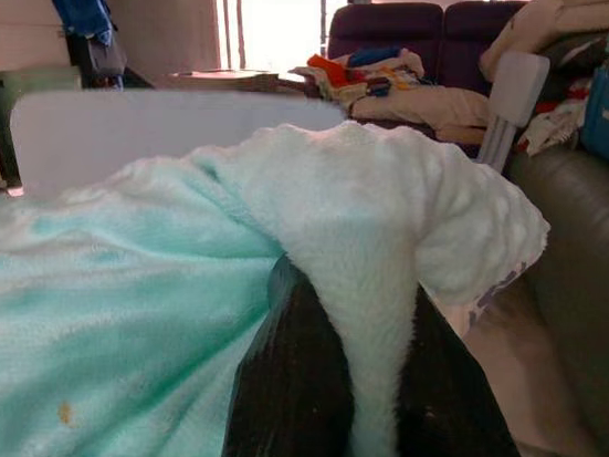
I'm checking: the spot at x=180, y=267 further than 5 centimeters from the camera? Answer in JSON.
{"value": true}
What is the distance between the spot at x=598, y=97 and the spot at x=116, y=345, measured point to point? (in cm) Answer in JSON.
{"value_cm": 119.9}
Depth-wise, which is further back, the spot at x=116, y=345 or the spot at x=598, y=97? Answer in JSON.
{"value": "spot at x=598, y=97"}
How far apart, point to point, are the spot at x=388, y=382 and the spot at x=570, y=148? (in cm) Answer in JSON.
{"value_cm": 124.3}
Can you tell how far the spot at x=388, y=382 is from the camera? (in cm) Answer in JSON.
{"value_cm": 6.0}
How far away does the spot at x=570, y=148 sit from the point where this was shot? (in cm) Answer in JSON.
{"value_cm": 110.1}
